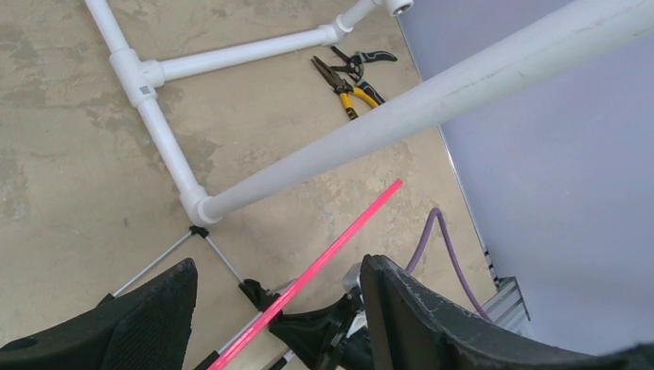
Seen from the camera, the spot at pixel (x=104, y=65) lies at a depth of 50 centimeters.
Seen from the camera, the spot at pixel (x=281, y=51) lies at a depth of 64 centimeters.
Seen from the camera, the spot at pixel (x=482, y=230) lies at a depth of 91 centimeters.
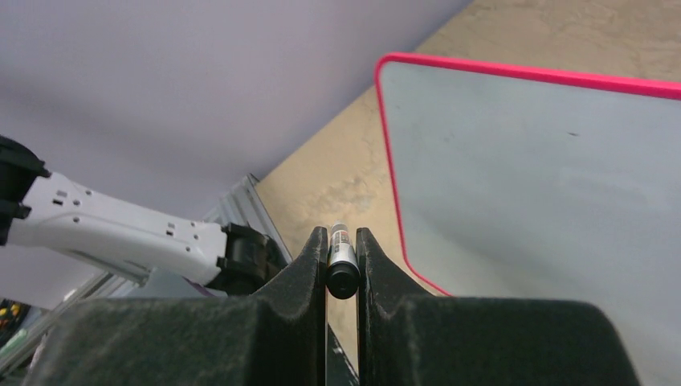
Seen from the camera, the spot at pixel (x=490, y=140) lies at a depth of 25 centimeters.
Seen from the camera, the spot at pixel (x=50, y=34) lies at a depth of 46 centimeters.
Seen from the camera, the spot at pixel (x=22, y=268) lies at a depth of 78 centimeters.
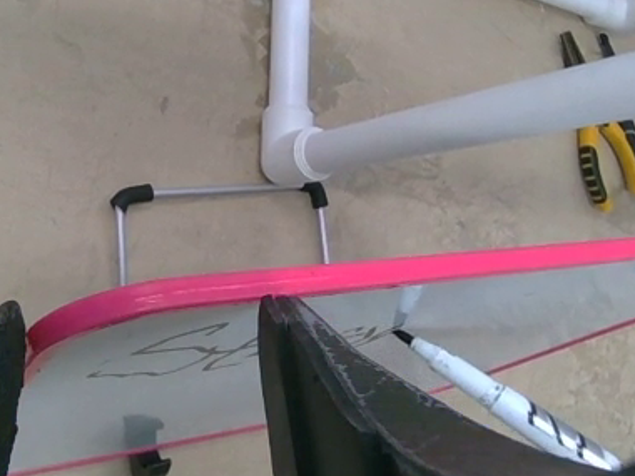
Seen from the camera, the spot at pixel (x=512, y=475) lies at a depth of 7 centimeters.
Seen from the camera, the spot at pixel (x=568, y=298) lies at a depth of 26 centimeters.
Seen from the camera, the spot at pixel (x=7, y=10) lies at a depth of 38 centimeters.
